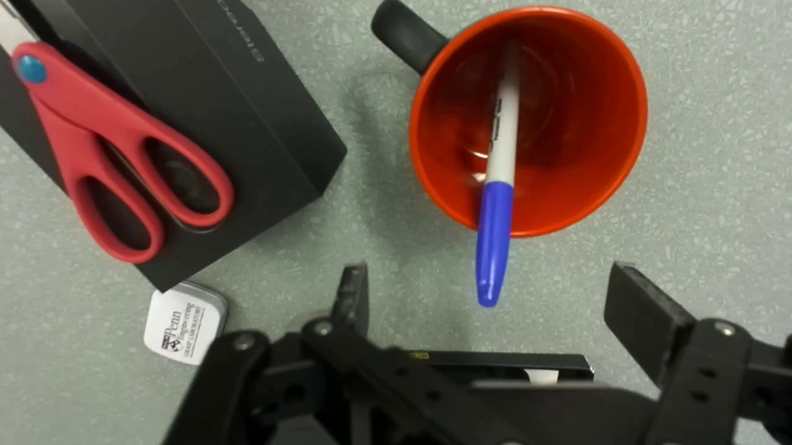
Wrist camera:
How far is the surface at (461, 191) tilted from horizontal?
86°

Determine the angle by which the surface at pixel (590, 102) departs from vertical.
8°

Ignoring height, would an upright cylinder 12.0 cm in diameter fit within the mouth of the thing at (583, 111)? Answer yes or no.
no

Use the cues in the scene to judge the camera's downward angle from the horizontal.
66°

